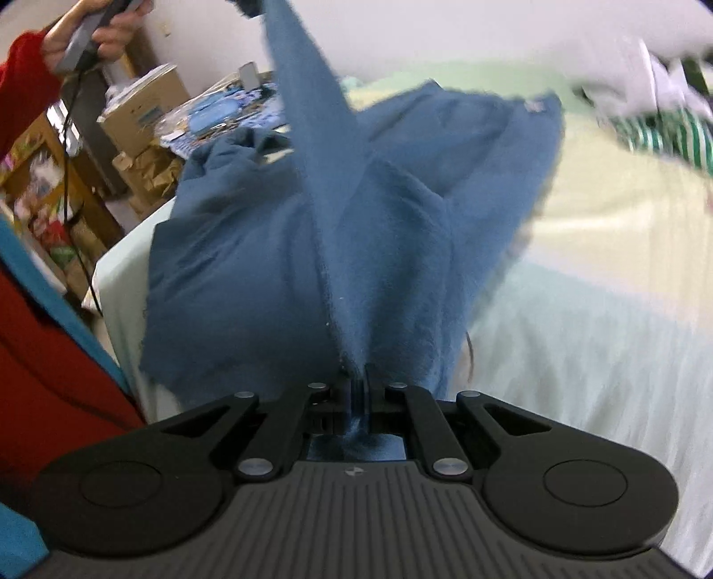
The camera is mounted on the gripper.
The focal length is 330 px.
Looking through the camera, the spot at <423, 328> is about 16 centimeters away.
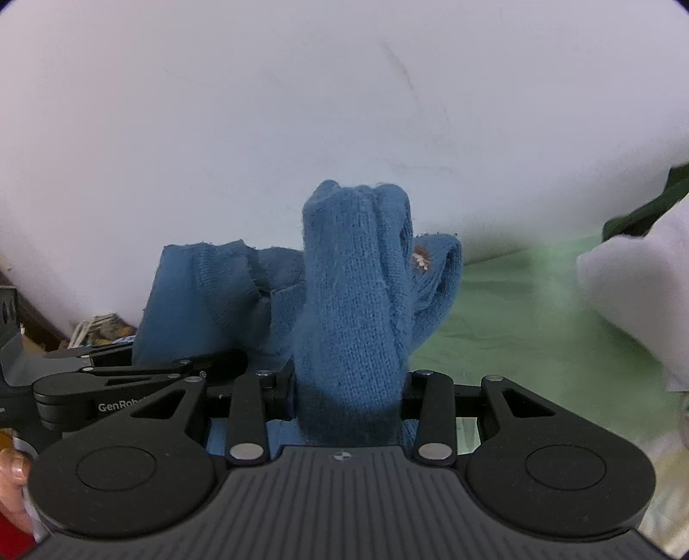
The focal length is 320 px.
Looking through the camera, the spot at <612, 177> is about 20 centimeters away.
